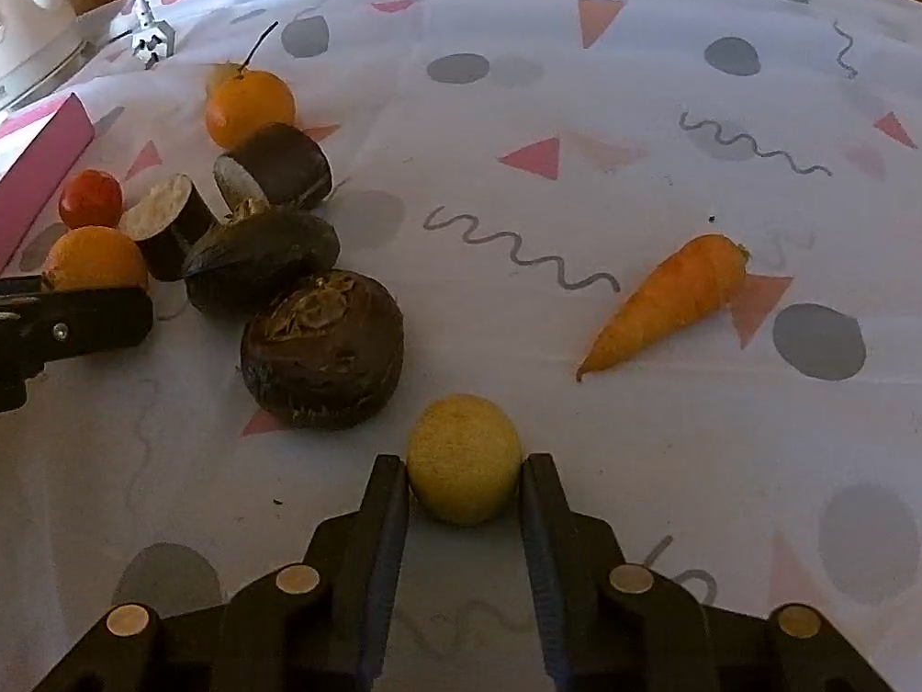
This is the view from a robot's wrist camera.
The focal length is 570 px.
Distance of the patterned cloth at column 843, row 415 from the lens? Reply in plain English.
About 0.122 meters.
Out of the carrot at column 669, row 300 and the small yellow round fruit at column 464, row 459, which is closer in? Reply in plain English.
I'd say the small yellow round fruit.
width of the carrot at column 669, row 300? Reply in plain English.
It's about 0.016 meters across.
